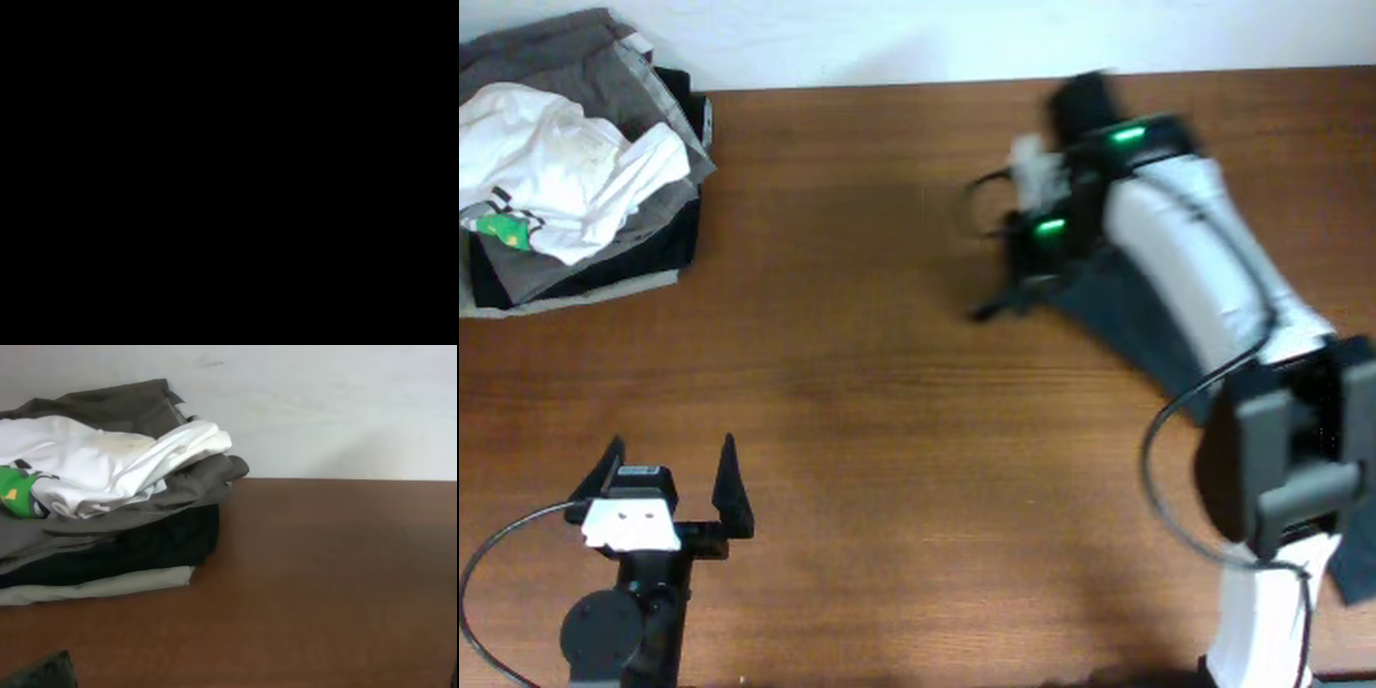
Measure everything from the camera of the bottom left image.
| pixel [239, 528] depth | 49 cm |
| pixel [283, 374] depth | 55 cm |
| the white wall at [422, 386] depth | 55 cm |
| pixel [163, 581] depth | 38 cm |
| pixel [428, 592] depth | 37 cm |
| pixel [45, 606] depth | 37 cm |
